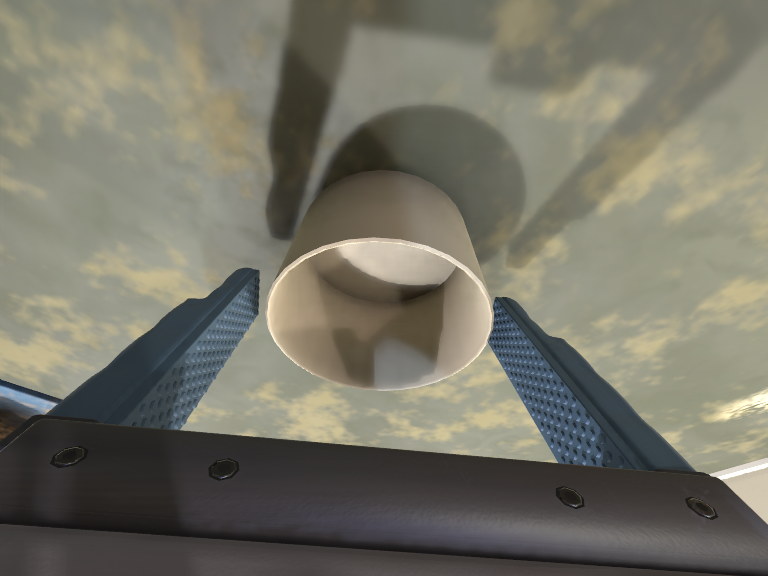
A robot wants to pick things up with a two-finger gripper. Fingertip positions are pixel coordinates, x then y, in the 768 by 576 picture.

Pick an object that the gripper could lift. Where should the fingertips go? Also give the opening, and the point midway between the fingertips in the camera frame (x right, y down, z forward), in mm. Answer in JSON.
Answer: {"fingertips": [[233, 245], [339, 275]], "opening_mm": 51, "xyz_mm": [-46, -13, 196]}

